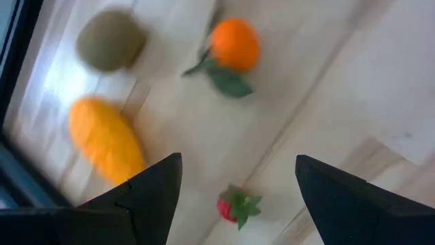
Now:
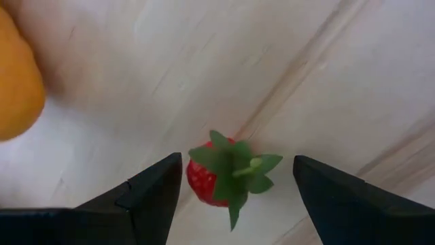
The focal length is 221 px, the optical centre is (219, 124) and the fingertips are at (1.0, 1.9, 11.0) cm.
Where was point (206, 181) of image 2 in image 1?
[227, 209]
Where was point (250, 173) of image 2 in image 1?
[246, 205]
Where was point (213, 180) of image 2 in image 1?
[230, 208]
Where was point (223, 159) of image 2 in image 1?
[234, 199]
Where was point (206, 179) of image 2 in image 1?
[227, 208]
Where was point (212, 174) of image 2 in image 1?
[229, 205]
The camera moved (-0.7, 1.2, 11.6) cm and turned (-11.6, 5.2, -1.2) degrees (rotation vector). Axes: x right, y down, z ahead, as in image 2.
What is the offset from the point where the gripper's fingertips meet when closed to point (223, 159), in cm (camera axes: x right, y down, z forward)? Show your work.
In image 1: (234, 199)
Lens distortion: small, but the shift is too small to rely on once the turn is undone
Depth: about 9.6 cm
Right of the camera = (x - centre x) * depth / focal length = (223 - 219) * 9.6 / 221 = 0.2 cm
Down from the camera = (y - centre y) * depth / focal length = (159 - 124) * 9.6 / 221 = 1.5 cm
From the fingertips = (right, down, depth) - fingertips = (0.2, 1.5, 9.6) - (1.0, 1.9, 11.0) = (-0.8, -0.4, -1.4) cm
Between the fingers? yes
